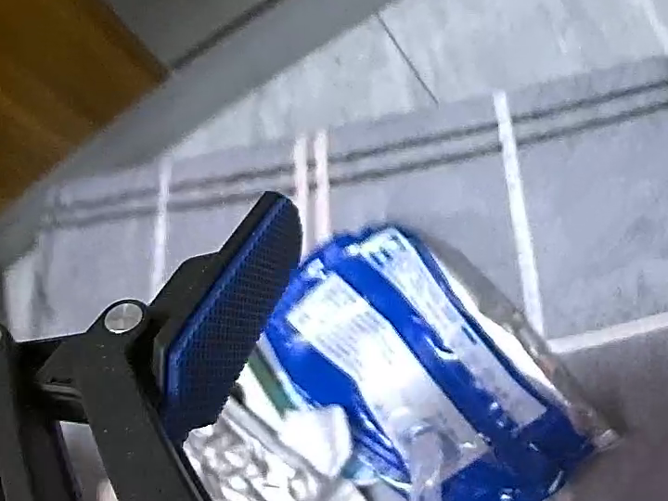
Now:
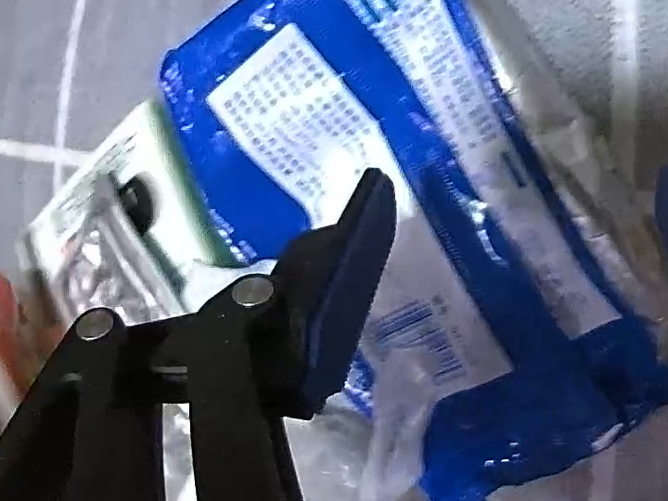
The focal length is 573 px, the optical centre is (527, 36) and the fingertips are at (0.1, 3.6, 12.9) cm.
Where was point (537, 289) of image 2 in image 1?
[495, 401]
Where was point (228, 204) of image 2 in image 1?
[305, 379]
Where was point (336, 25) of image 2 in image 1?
[360, 271]
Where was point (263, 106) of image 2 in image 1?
[323, 320]
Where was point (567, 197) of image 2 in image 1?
[503, 348]
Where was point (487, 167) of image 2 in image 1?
[455, 337]
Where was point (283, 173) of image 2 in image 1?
[337, 357]
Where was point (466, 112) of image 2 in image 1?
[439, 309]
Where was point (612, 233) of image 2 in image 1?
[535, 364]
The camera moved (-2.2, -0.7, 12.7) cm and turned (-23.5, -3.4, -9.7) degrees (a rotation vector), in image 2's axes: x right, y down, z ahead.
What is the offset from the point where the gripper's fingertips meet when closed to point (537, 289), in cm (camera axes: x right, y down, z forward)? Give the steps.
Match in image 1: (495, 401)
Lens distortion: too large to triangulate
Estimated depth ≈ 13.9 cm
Right of the camera ≈ 0.3 cm
Down from the camera ≈ 6.6 cm
Offset = (right, down, depth) - fingertips = (0.3, 6.6, 13.9) - (0.1, 3.6, 12.9) = (0.2, 3.0, 1.0) cm
Would closing now pinch that exact spot? no
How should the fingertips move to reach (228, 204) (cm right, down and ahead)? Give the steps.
Match in image 1: (305, 379)
Lens distortion: too large to triangulate
Estimated depth ≈ 14.8 cm
Right of the camera ≈ -8.9 cm
Down from the camera ≈ 5.0 cm
Offset = (right, down, depth) - fingertips = (-8.9, 5.0, 14.8) - (0.1, 3.6, 12.9) = (-9.0, 1.4, 1.9) cm
Would closing now pinch that exact spot? no
